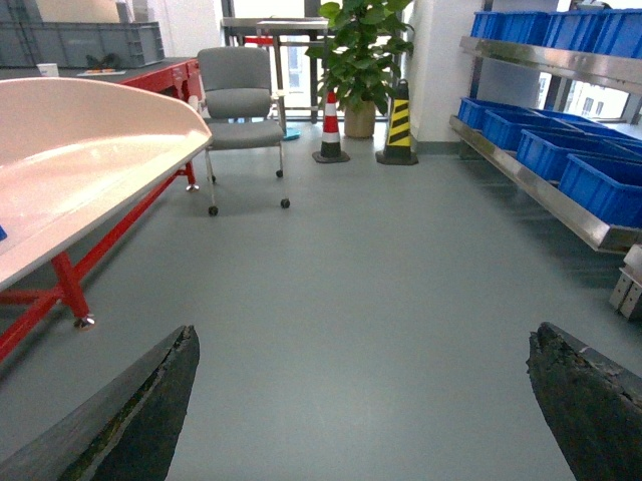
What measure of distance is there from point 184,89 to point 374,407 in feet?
7.522

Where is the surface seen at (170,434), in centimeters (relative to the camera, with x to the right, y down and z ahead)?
(-3.3, 3.9, 8.4)

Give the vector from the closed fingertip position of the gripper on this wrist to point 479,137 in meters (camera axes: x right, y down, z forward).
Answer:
(0.990, -0.755, 2.536)

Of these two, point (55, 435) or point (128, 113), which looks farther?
point (128, 113)

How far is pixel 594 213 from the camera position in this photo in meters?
1.600

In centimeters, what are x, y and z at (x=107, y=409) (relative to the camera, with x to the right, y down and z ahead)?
(-3.9, 2.9, 7.1)

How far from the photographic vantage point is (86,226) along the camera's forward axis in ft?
0.930

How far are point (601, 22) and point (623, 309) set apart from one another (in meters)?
1.151

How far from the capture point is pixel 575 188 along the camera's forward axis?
5.694 feet

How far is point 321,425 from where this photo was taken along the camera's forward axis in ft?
4.001

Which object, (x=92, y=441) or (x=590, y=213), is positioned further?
(x=590, y=213)

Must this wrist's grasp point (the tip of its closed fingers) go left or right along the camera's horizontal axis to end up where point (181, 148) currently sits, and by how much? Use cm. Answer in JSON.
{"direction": "left", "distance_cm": 13.4}

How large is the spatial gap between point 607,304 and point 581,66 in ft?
3.293

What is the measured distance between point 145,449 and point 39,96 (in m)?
0.392

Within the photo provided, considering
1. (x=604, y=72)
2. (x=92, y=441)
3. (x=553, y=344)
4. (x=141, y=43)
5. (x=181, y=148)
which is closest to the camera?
(x=92, y=441)

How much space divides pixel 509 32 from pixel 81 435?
2763mm

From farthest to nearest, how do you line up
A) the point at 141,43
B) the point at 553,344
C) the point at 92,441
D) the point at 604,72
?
the point at 141,43
the point at 604,72
the point at 553,344
the point at 92,441

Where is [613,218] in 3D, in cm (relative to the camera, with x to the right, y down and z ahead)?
(111.2, -11.8, 155.9)

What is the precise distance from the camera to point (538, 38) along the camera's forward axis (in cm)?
205.1

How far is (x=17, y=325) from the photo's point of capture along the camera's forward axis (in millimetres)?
1373

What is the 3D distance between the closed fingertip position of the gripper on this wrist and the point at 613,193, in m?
1.795

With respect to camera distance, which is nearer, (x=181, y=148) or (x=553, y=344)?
(x=553, y=344)

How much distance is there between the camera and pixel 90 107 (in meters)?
0.367

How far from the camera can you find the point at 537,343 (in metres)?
0.097

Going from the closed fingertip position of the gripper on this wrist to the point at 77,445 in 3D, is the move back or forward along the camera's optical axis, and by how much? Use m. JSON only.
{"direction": "back", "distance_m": 0.038}

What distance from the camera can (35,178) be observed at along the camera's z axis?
0.334 metres

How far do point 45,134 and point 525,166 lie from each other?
2.193 meters
